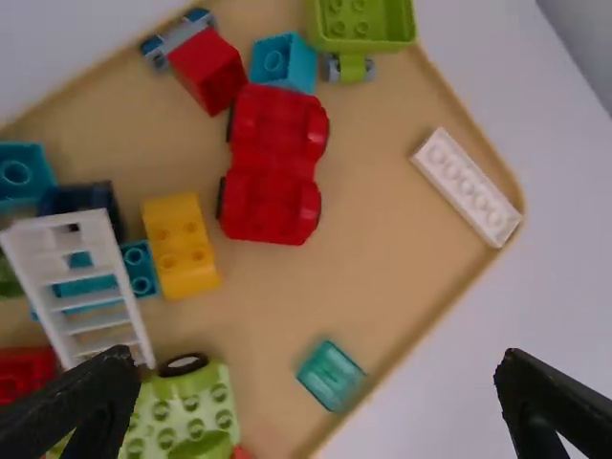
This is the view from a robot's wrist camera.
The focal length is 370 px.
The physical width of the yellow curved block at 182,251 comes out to 3.1 cm.
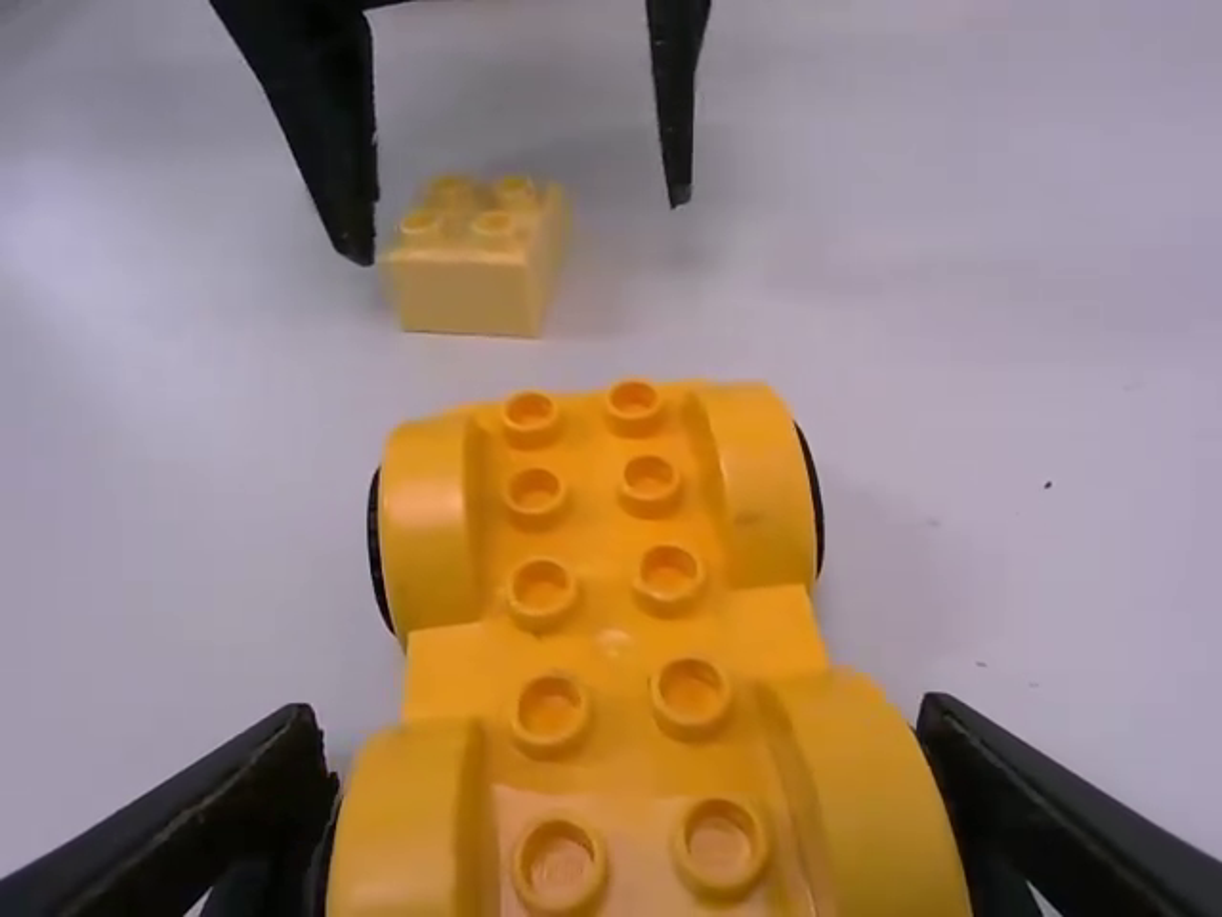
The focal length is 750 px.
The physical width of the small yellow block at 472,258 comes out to 3.9 cm.
